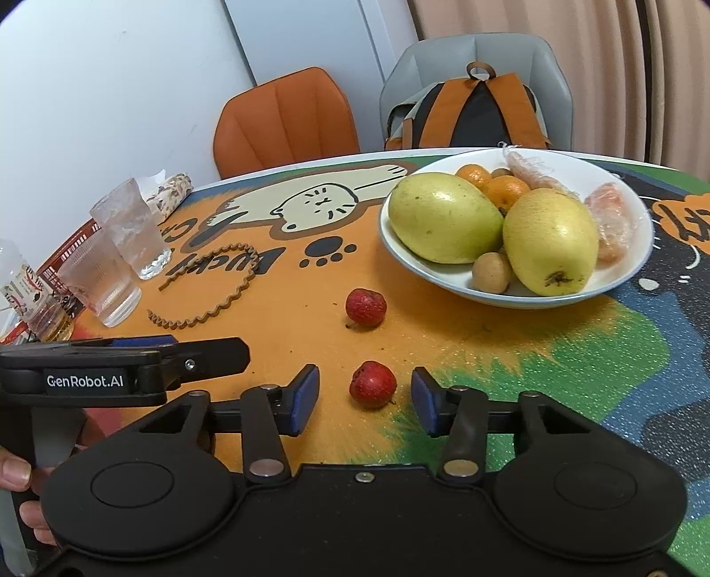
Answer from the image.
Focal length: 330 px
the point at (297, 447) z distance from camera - 17 centimeters.
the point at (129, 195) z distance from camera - 32 centimeters.
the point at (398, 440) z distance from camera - 16 centimeters.
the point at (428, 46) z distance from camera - 66 centimeters.
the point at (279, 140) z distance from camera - 101 centimeters.
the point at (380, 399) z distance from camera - 17 centimeters.
